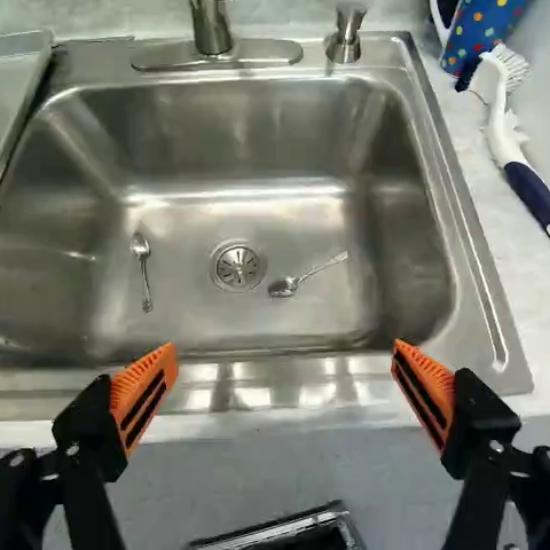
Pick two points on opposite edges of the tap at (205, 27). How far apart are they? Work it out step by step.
Real size ≈ 4.6 cm
Edge pixels: (194, 29), (227, 25)
Size in pixels = √((227 − 194)² + (29 − 25)²) = 33 px
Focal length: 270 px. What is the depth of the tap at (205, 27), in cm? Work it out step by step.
Distance from the camera = focal length × real size / size in pixels = 270 × 4.6 / 33 = 37.6 cm
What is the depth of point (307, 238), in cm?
54.6
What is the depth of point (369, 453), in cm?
100.0
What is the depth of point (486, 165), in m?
0.347
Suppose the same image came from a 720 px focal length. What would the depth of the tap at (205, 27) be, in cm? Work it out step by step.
Distance from the camera = focal length × real size / size in pixels = 720 × 4.6 / 33 = 100.4 cm
